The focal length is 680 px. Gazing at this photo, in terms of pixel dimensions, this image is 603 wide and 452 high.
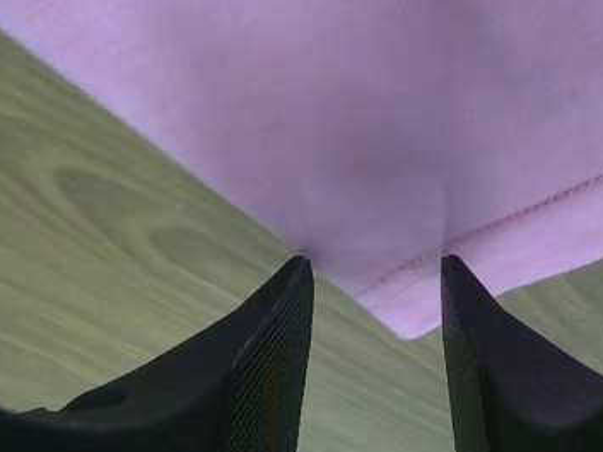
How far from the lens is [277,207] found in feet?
0.46

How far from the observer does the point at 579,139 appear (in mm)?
123

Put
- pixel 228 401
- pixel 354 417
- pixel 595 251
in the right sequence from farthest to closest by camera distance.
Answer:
pixel 354 417 > pixel 595 251 > pixel 228 401

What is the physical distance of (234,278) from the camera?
16.2 centimetres

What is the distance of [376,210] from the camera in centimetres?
14.1

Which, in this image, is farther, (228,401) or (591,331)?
(591,331)

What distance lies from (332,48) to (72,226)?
0.236ft

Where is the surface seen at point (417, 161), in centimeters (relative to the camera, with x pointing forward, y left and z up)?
(12.9, -2.3, 1.3)

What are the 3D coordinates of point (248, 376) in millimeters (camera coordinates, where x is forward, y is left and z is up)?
(89, 6, -19)

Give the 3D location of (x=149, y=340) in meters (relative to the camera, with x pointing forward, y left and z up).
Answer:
(0.185, 0.039, -0.029)

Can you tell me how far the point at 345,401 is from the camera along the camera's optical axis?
210 mm

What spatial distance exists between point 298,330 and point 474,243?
1.86 inches

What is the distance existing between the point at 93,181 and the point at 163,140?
20mm

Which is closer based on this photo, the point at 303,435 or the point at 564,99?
the point at 564,99

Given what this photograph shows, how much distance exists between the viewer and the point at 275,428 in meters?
0.11

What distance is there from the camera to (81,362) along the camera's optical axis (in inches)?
7.68

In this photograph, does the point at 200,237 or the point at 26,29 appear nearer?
the point at 26,29

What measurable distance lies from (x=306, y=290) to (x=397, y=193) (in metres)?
0.03

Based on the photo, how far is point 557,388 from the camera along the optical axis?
0.247 feet

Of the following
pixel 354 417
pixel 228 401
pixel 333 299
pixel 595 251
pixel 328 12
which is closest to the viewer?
pixel 228 401

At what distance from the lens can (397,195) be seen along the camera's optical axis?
0.14 meters

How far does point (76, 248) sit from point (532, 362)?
106mm
